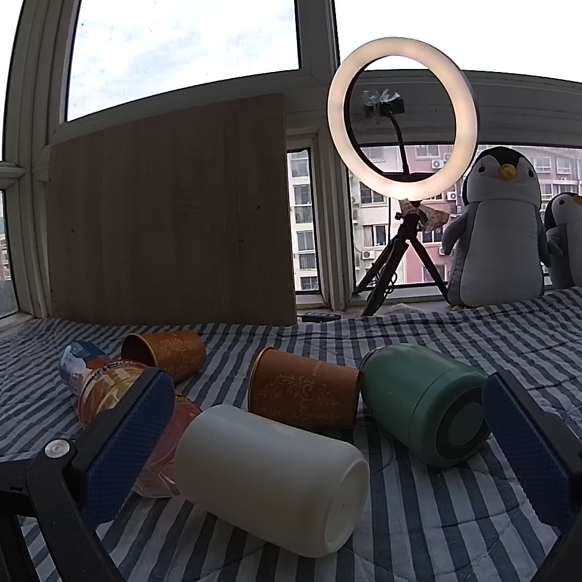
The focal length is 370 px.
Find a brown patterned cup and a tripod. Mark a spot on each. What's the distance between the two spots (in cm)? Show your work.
Brown patterned cup: pixel (304, 388), depth ≈ 28.0 cm
Tripod: pixel (408, 228), depth ≈ 58.7 cm
Offset across the image ≈ 21.5 cm
Depth offset = 58.7 − 28.0 = 30.7 cm
Straight-line distance = √(offset across the image² + depth offset²) = √(21.5² + 30.7²) = 37.5 cm
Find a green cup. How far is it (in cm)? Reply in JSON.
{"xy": [430, 403], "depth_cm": 21.8}
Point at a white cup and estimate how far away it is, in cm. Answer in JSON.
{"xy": [272, 478], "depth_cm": 15.7}
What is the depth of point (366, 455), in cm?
25.4
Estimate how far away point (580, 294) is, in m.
0.510
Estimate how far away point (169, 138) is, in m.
0.612
